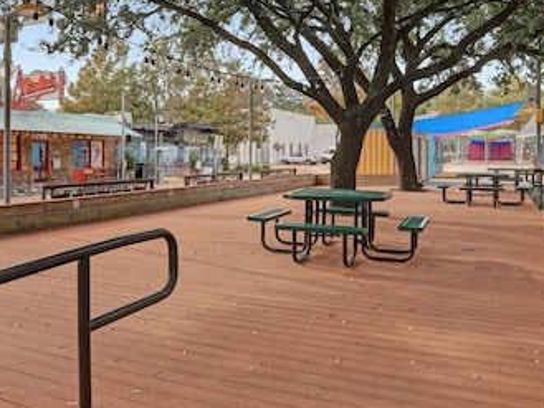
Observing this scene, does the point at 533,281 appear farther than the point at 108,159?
No

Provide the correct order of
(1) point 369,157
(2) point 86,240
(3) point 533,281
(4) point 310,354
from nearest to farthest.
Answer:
1. (4) point 310,354
2. (3) point 533,281
3. (2) point 86,240
4. (1) point 369,157

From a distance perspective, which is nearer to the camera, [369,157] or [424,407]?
[424,407]

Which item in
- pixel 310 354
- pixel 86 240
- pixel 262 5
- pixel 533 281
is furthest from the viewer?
pixel 262 5

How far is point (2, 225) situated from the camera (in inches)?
337

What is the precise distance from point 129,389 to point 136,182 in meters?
12.7

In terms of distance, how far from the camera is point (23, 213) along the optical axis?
893cm

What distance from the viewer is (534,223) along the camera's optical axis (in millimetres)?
10870

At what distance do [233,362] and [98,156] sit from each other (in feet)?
78.6

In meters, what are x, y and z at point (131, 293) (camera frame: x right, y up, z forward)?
(-1.31, -0.82, 5.32)

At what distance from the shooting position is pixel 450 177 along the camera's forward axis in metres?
21.9

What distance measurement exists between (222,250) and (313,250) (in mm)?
1204

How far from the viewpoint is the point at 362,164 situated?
22.8 metres

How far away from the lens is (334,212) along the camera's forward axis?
7.85 metres

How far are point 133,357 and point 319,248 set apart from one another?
4.49m

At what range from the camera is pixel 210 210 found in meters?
12.6

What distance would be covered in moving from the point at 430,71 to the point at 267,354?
30.9 feet

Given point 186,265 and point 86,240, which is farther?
point 86,240

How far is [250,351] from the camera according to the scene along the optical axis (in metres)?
3.90

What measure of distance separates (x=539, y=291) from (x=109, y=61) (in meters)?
31.7

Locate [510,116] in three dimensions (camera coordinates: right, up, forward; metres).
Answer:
(8.12, 3.06, 20.30)

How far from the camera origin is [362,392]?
3285 mm

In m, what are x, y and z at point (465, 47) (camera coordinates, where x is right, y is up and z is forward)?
(3.57, 2.94, 10.79)
